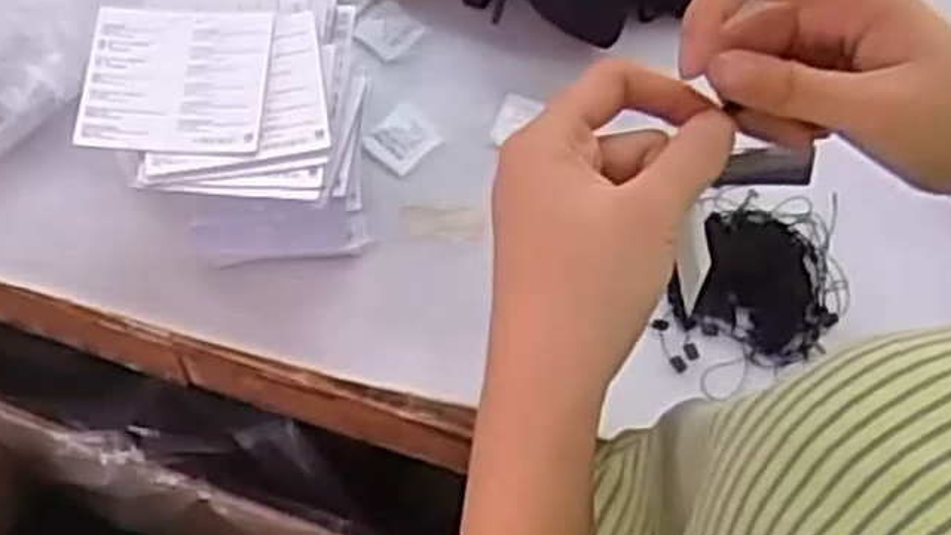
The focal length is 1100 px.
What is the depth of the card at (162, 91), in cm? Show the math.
Edges: (83, 80), (268, 79)
Actual size: about 10.3 cm
Size in pixels = sqrt((268 - 83)^2 + (80 - 79)^2) = 185 px
Distance = focal length * actual size / size in pixels = 1100 * 10.3 / 185 = 61.2 cm
